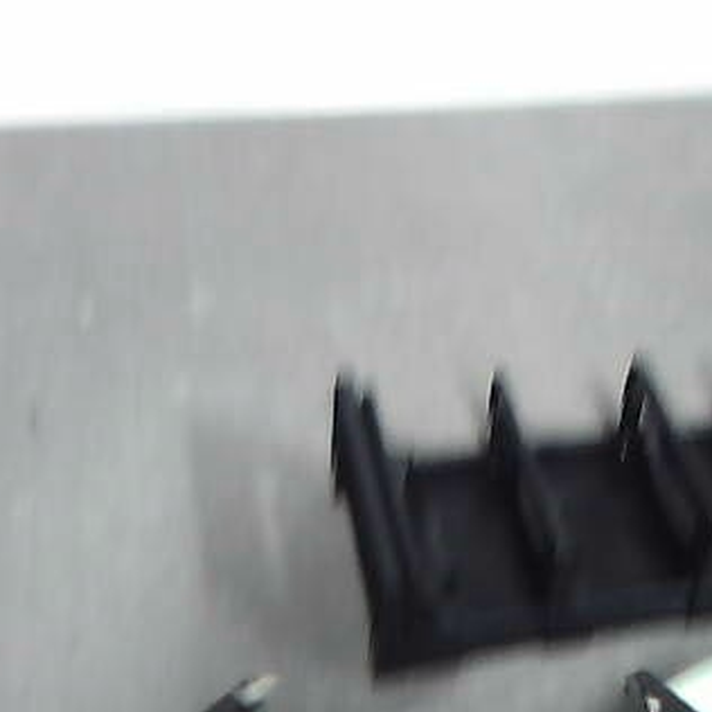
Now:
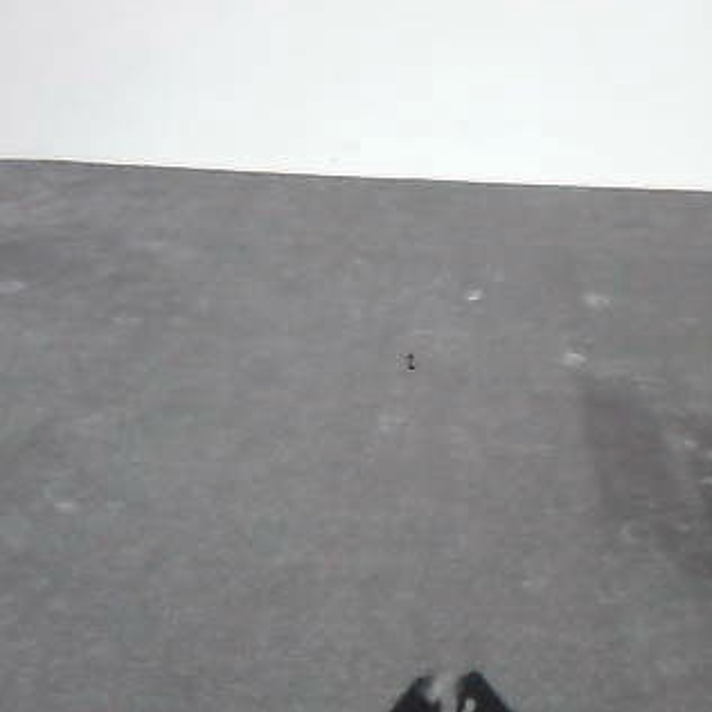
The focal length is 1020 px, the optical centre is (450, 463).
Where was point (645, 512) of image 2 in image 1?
[236, 574]
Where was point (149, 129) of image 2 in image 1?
out of view
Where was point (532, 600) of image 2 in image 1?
[148, 689]
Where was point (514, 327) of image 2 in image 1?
[126, 358]
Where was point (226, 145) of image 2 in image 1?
out of view
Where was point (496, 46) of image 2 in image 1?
out of view
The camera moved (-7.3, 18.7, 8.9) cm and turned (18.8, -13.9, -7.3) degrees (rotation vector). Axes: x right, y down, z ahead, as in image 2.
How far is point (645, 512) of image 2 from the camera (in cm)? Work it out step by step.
Match in image 1: (236, 574)
Lens distortion: small
Without the rotation = (236, 574) rotated by (-18.8, 13.9, 7.3) degrees = (444, 917)
Parallax in y = 917 − 512 = 405 px
Pixels from centre = 917 − 463 = 454 px
Depth = (focal length × move down − pixels from centre × move ahead) / parallax = (1020 × 18.7 − 454 × 8.9) / 405 = (19074 − 4040.6) / 405 = 15033.4 / 405 = 37.1 cm
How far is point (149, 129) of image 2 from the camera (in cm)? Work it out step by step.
Match in image 1: out of view, so can't triangulate
Depth by eye ≈ 69.7 cm
